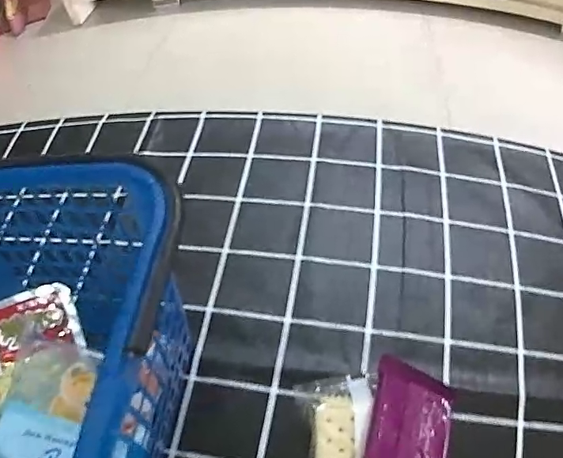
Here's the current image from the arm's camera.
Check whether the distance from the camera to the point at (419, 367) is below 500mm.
Yep.
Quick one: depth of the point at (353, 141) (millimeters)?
399
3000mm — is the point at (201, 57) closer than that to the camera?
Yep.
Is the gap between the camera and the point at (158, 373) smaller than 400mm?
Yep.
